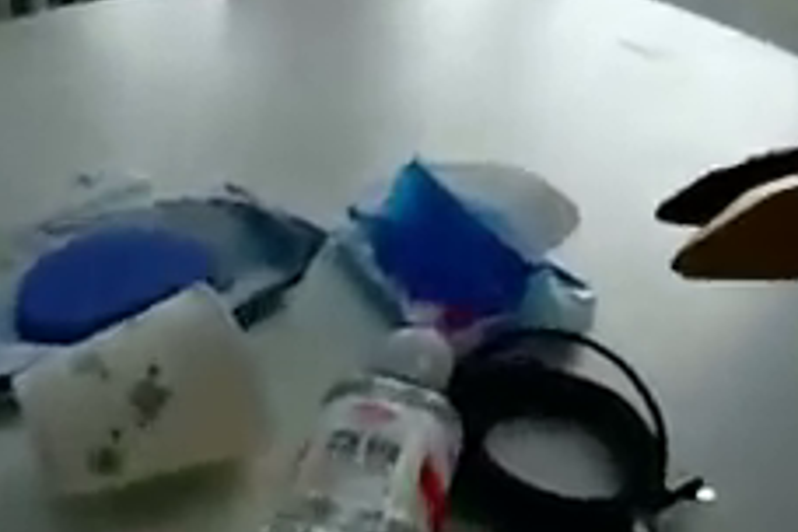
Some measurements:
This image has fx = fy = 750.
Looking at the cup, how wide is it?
5.7 cm
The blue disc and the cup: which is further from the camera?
the blue disc
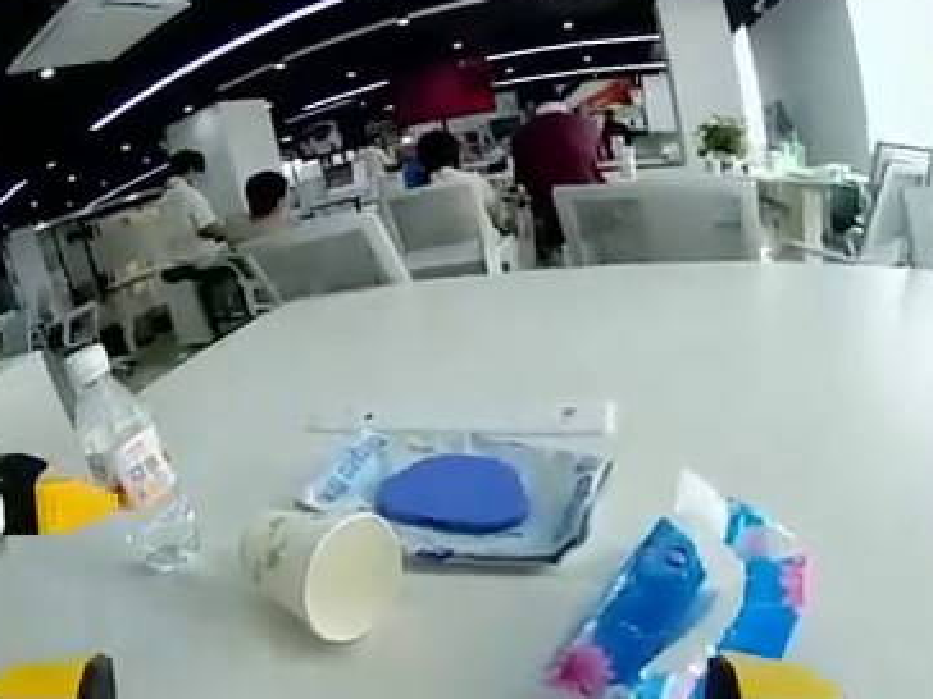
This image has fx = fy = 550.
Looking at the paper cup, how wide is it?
8.9 cm
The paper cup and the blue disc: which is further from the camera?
the blue disc
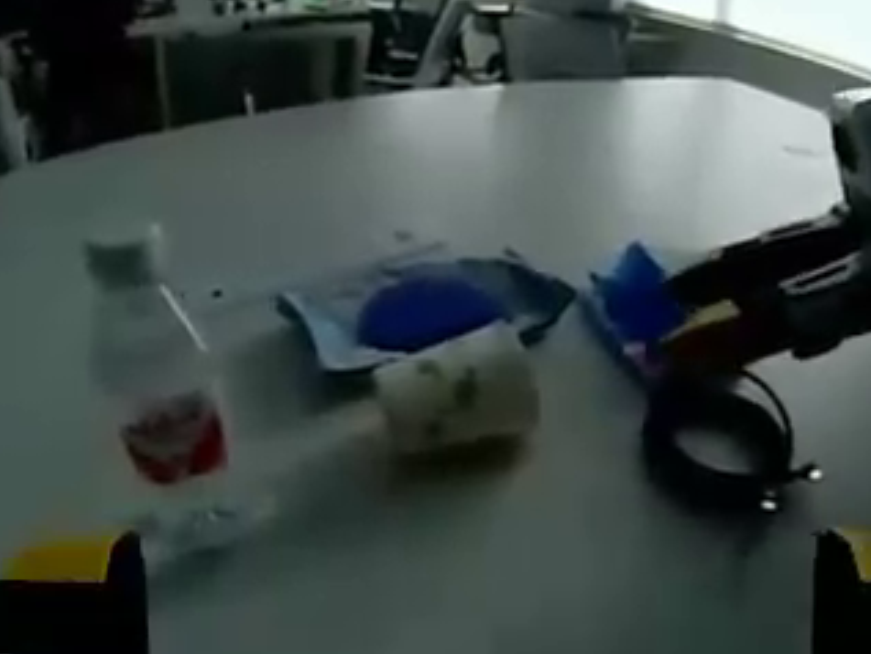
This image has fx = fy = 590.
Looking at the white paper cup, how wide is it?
5.8 cm
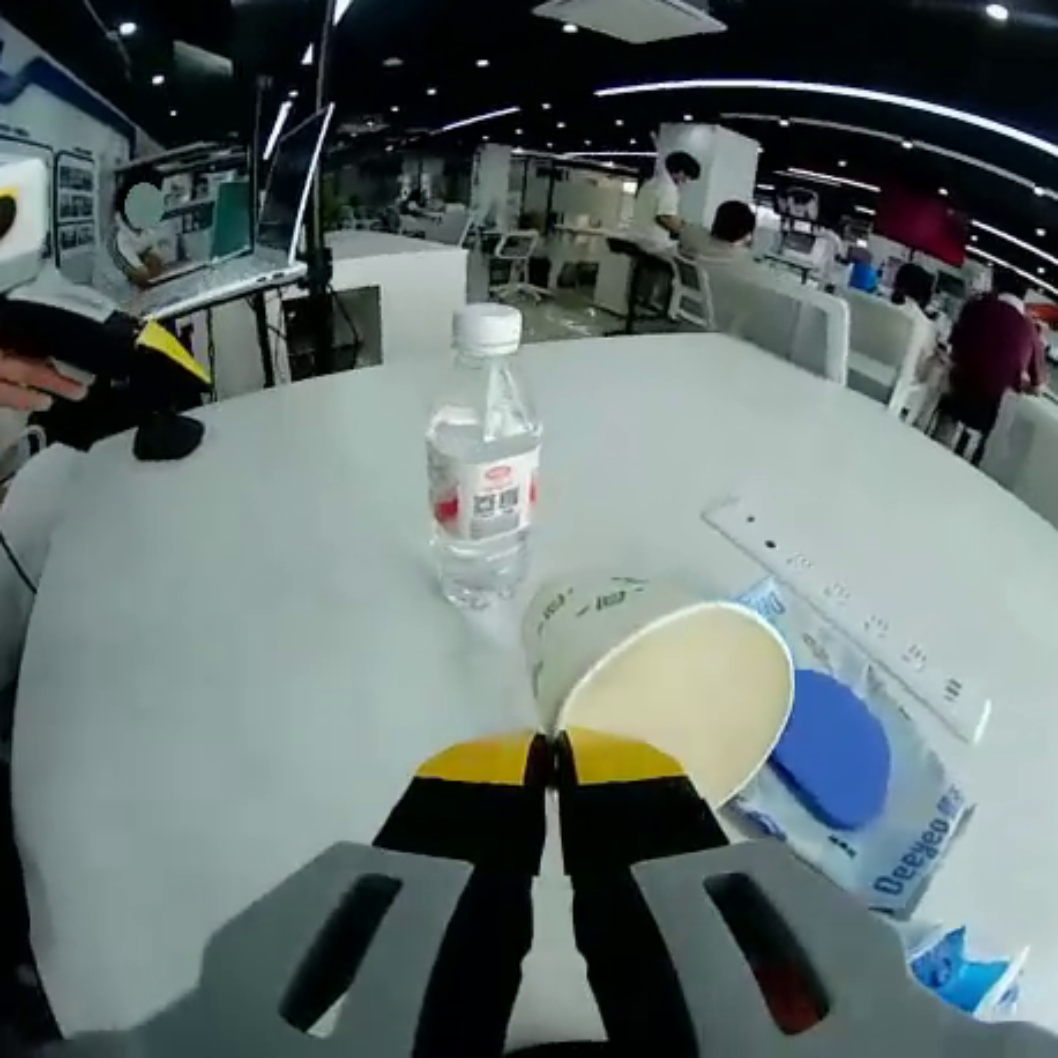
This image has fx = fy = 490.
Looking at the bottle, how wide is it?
5.4 cm
